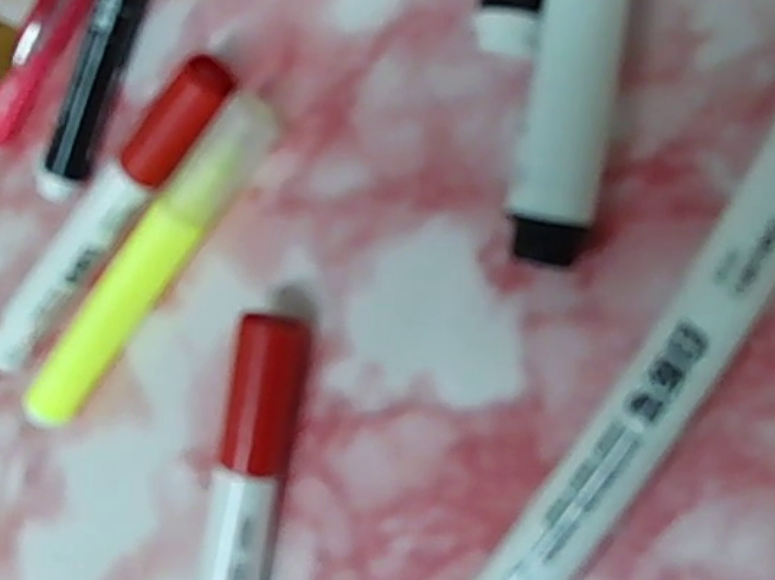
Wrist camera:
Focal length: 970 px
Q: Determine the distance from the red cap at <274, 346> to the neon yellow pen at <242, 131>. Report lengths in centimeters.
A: roughly 5.4 centimeters
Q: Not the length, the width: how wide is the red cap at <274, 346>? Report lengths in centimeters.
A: Just about 1.6 centimeters.
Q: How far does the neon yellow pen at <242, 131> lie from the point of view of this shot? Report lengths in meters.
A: 0.235 meters from the camera.
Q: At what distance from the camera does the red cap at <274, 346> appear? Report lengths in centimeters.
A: I'd say 21.6 centimeters.
